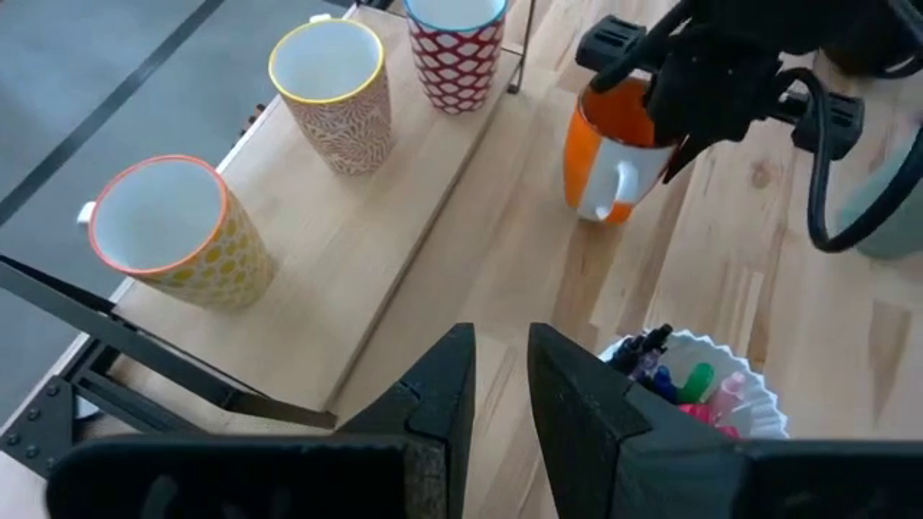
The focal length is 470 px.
Hey, is the red-patterned mug at pixel x=456, y=26 within 25cm of your fingertips right now?
A. No
B. Yes
=> A
how far ahead of the gripper tips is the orange-rimmed cup at pixel x=170, y=231 along its axis
A. 38.5cm
B. 20.5cm
C. 72.6cm
=> B
how do i move the hand so it points straight at the orange mug at pixel x=616, y=163, left/right and up/down
A. 10.2cm left, 0.7cm up
B. 10.2cm right, 0.7cm up
=> B
Is the orange-rimmed cup at pixel x=170, y=231 leftwards compared to the claw?
A. Yes
B. No
=> A
How far in the gripper's pointing direction does the orange mug at pixel x=616, y=163 lie beyond the fingertips?
A. 25.6cm
B. 43.1cm
=> A
